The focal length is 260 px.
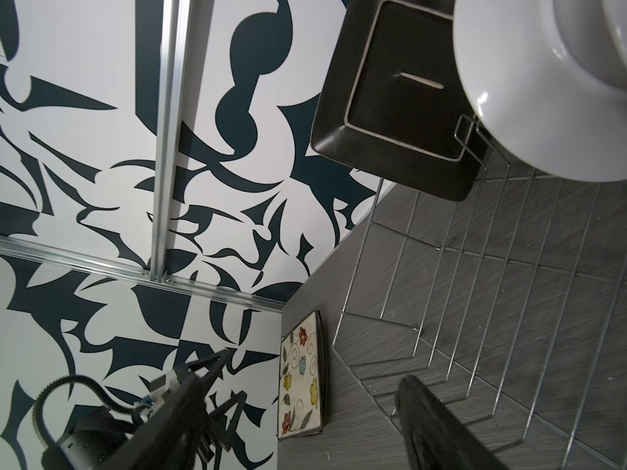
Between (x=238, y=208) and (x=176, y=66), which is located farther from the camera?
(x=238, y=208)

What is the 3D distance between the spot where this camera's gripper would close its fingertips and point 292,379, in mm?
593

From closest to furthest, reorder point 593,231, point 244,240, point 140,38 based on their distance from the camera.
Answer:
1. point 593,231
2. point 140,38
3. point 244,240

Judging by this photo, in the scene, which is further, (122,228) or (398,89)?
(122,228)

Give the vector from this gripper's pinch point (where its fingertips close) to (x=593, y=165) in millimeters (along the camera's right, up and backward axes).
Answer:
(194, 96, -94)

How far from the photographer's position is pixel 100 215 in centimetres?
59.3

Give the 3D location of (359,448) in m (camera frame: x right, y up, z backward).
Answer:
(0.070, -0.310, -0.406)

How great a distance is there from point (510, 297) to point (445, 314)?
0.078 meters

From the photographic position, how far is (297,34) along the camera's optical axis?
0.372 metres

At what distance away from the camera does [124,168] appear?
1.662 feet

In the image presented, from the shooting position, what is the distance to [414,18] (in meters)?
0.299

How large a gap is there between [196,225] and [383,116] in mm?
504

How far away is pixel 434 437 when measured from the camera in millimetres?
70

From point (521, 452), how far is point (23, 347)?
0.901m

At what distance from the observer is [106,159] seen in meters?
0.491

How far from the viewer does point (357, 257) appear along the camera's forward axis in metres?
0.555

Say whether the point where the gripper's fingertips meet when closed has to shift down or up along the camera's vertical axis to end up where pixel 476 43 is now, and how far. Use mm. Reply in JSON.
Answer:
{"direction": "up", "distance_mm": 172}

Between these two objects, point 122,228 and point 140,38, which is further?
point 122,228

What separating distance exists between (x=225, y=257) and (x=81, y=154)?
372mm

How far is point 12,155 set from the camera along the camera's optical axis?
471mm

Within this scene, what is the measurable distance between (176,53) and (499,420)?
0.548 metres

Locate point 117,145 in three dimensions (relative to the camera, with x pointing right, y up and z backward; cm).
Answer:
(-36.2, 15.4, -47.1)

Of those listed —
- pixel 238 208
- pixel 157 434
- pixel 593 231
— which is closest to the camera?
pixel 157 434

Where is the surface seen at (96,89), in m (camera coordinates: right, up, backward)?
(-0.340, 0.214, -0.400)

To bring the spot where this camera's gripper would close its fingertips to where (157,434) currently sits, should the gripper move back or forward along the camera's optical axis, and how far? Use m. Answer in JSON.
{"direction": "back", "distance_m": 0.030}

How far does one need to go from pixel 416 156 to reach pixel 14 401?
0.866 metres

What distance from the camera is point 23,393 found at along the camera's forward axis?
0.522 metres
